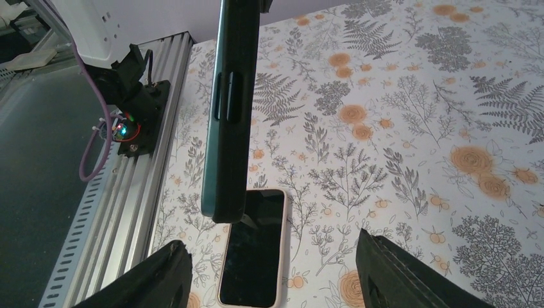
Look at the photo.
Operator: Is the distance from the camera to the spot at pixel (189, 138) greater than the distance to the spot at pixel (187, 90)?
Robot: no
Operator: Estimate depth: the spot at pixel (469, 245). Give it in cm. Roughly is fine.
Robot: Approximately 30 cm.
Operator: Is distance camera to the spot at pixel (77, 168) smaller than 80 cm?
Robot: yes
Operator: Give the depth of the spot at pixel (112, 157) relative to the camera. Give it in cm. Roughly is fine.
Robot: It's about 51 cm away.
Operator: How far does the spot at pixel (31, 151) lie from the point of view of this shot in cm? Roughly is fine.
Robot: 58 cm.
Operator: Camera distance of the spot at pixel (124, 108) in cm? Roughly is fine.
Robot: 49 cm.
